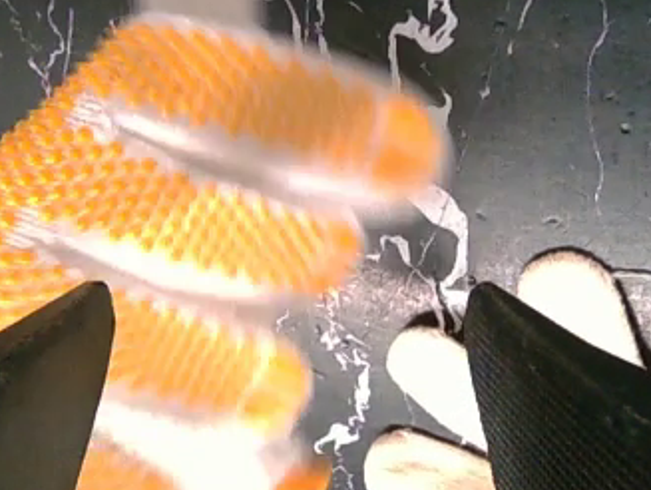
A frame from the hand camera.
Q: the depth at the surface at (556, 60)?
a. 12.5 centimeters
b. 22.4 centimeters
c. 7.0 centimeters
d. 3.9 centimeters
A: b
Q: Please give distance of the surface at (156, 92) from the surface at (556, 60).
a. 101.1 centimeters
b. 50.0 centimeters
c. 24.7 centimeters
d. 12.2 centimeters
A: d
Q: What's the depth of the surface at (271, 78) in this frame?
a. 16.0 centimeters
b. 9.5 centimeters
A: a
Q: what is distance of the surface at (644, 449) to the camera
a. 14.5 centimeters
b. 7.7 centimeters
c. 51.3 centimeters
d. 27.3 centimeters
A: b
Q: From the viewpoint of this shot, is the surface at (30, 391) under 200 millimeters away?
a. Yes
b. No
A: a
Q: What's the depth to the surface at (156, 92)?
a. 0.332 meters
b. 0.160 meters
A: b
